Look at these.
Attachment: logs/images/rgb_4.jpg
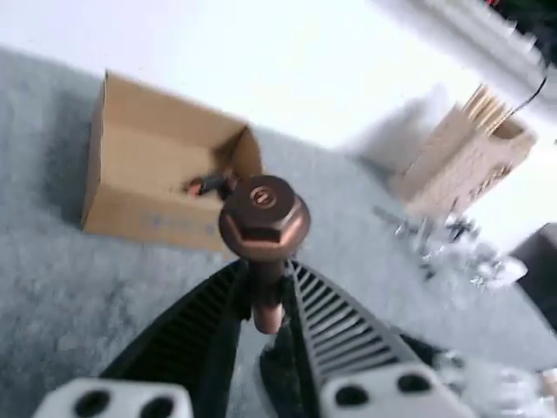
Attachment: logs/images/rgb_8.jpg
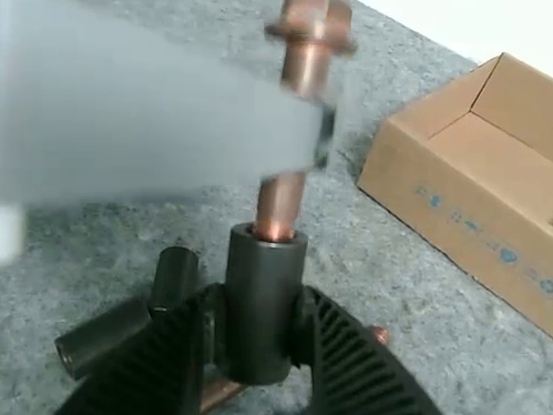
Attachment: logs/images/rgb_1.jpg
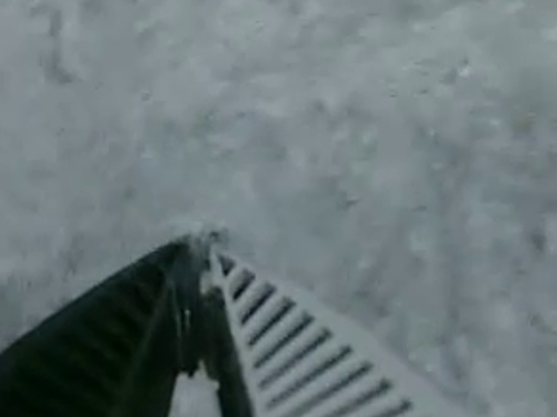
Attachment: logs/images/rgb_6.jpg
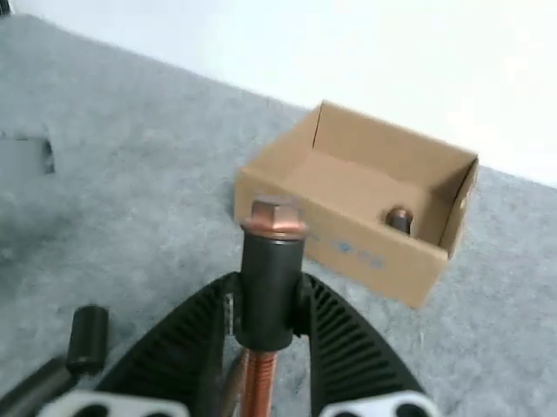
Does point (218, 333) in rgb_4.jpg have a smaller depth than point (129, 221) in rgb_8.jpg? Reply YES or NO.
YES
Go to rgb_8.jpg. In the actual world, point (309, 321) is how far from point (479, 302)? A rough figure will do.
7 inches
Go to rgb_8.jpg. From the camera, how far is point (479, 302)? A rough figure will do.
10 inches
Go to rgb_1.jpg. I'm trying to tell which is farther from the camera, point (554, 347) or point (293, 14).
point (293, 14)
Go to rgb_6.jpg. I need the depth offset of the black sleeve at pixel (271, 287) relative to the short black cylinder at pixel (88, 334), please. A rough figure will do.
-4 inches
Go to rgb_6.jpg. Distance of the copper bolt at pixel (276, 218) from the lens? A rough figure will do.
4 inches
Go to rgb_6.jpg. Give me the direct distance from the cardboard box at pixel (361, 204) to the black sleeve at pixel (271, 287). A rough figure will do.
9 inches
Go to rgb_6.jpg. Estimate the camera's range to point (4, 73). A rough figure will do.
18 inches
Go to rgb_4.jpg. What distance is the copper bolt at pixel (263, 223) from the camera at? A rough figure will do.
4 inches
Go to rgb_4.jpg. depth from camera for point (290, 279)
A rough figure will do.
5 inches
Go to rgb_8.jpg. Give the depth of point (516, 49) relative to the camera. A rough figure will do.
16 inches
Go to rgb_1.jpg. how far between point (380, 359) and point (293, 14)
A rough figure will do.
8 inches
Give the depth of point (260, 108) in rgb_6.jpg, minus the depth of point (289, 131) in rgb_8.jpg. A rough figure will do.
15 inches
